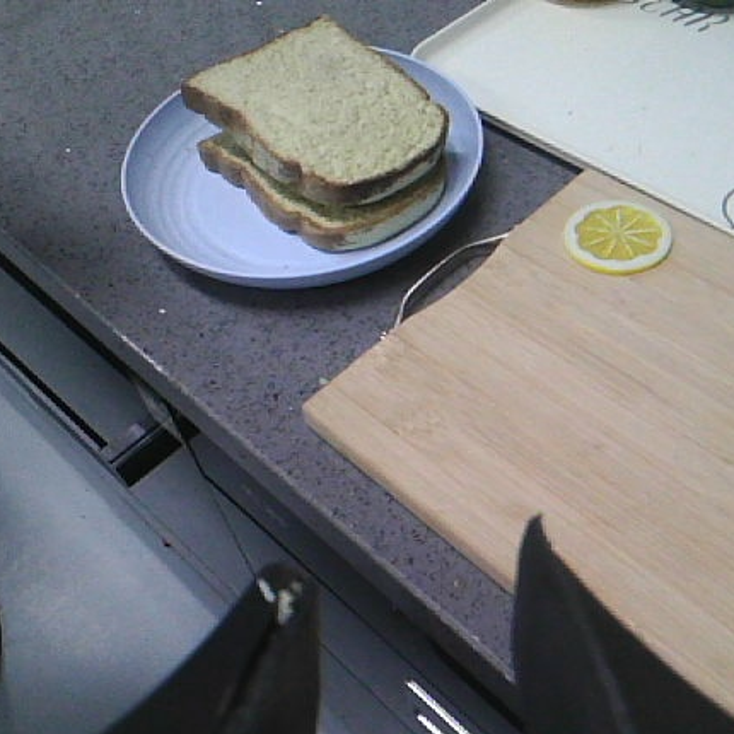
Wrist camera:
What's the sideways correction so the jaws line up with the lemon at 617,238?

Approximately 11.7 centimetres right.

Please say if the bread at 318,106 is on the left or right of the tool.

The bread at 318,106? left.

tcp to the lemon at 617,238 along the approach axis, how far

36.8 centimetres more.

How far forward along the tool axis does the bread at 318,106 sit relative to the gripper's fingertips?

Looks like 42.7 centimetres.

